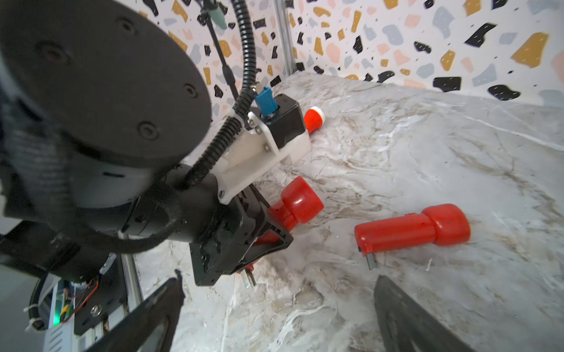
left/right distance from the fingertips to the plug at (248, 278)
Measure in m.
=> 0.034 m to the left
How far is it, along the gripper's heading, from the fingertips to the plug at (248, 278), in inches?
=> ~3.5 in
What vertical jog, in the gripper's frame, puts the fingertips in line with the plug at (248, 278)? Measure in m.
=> 0.110 m down
